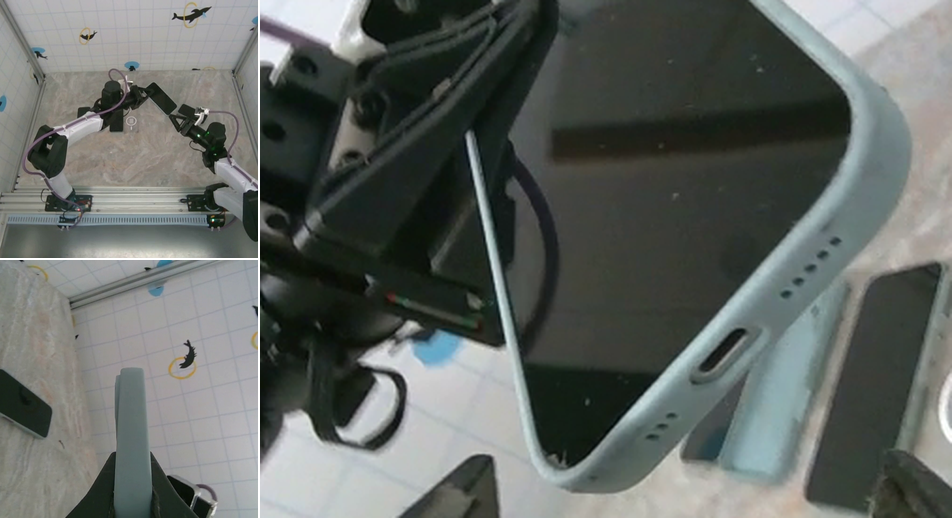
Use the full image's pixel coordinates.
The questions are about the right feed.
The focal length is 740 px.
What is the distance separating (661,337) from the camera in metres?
0.098

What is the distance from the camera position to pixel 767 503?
45.7 centimetres

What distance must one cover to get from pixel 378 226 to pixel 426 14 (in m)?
0.100

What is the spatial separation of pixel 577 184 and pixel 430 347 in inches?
28.36

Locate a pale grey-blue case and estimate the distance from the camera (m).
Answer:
(855, 214), 0.082 m

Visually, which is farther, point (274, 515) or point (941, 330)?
point (274, 515)

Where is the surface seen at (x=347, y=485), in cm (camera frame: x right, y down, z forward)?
(-25.8, 22.7, 77.4)

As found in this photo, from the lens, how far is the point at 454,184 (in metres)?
0.201

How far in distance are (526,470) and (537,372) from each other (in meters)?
0.747

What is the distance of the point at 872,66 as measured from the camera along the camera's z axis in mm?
648

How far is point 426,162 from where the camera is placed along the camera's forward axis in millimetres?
190

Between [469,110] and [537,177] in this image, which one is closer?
[537,177]

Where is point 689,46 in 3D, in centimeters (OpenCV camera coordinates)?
(1.3, -3.4, 11.6)

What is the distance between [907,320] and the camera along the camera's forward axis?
1.325ft

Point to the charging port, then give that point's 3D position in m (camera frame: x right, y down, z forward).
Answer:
[727,355], at (0.015, 0.012, 0.093)

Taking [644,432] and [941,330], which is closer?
[644,432]

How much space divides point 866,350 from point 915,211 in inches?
4.27

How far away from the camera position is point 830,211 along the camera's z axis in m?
0.081

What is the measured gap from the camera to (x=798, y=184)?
0.085 m
